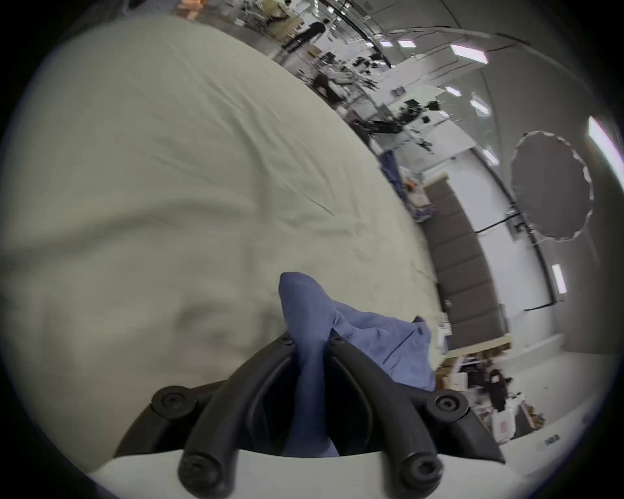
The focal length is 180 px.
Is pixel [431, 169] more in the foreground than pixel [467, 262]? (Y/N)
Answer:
N
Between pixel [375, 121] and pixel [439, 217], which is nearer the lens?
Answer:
pixel [439, 217]
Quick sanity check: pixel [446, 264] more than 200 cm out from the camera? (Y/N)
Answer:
N
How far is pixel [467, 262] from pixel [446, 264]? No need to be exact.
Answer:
14 cm
